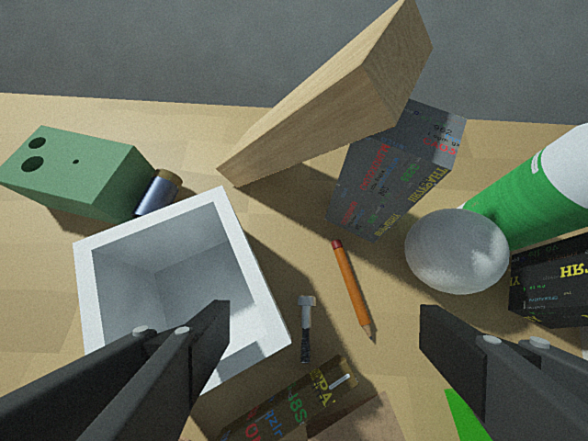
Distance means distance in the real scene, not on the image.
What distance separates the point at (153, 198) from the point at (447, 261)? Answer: ~0.240 m.
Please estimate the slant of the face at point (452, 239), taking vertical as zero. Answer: ~55 deg.
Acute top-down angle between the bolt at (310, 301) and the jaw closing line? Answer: ~89 deg.
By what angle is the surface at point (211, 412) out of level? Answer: ~0 deg.
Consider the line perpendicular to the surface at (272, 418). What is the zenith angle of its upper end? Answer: ~0 deg.
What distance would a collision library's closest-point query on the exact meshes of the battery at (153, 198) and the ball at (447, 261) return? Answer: ~0.215 m.
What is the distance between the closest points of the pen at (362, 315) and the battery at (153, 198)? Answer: ~0.157 m.
